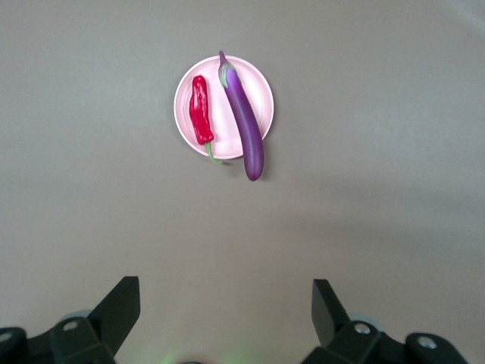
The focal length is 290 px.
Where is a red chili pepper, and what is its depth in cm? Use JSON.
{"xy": [199, 100], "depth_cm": 56.9}
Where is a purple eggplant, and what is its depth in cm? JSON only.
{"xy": [248, 128], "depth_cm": 54.3}
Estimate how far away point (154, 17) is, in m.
0.580
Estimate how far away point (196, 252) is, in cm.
65.9
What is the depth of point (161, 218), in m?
0.648
